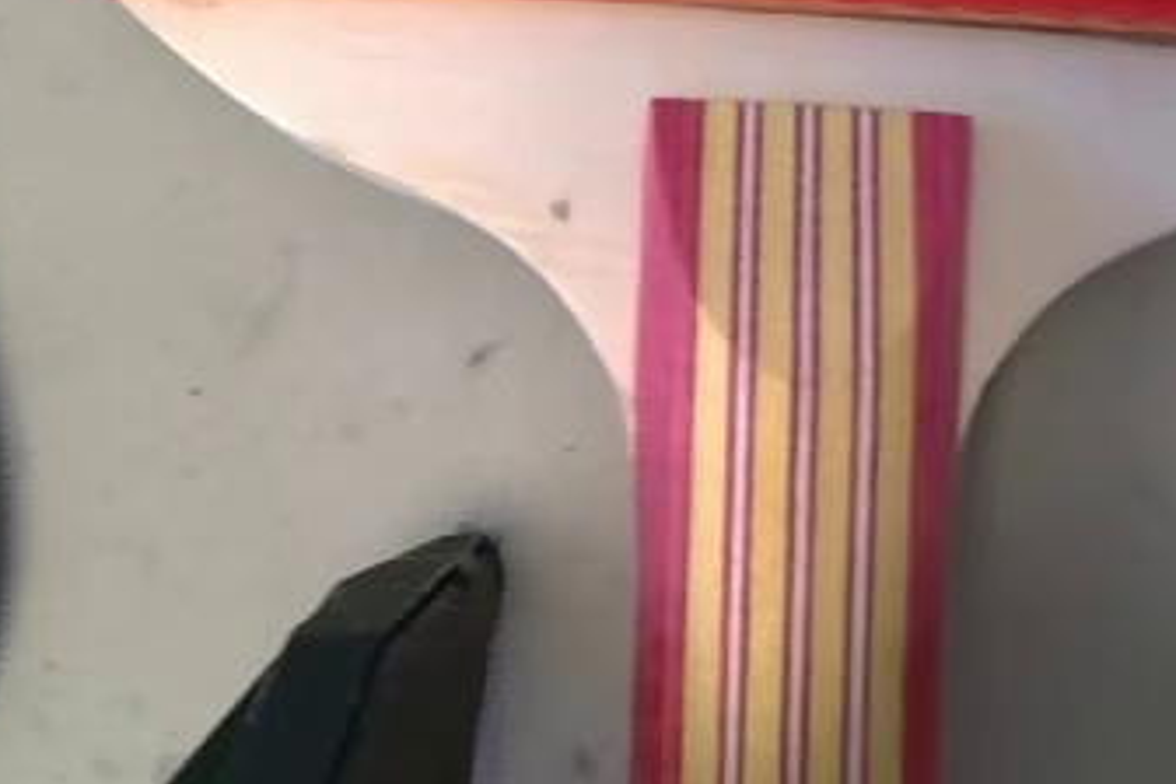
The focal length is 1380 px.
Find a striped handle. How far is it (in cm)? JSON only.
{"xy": [806, 225], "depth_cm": 10.0}
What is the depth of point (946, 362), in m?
0.102
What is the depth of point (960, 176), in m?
0.101
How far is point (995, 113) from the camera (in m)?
0.101
